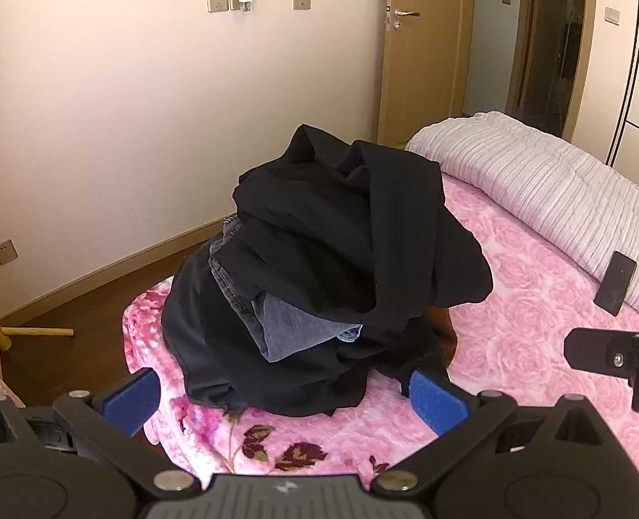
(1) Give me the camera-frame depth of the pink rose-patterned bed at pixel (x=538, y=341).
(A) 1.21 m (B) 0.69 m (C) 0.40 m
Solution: (B)
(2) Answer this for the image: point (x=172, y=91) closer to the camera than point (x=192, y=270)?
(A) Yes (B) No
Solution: (B)
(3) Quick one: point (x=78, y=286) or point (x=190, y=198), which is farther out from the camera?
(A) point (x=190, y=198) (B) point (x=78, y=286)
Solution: (A)
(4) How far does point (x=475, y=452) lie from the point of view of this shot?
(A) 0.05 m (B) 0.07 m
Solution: (B)
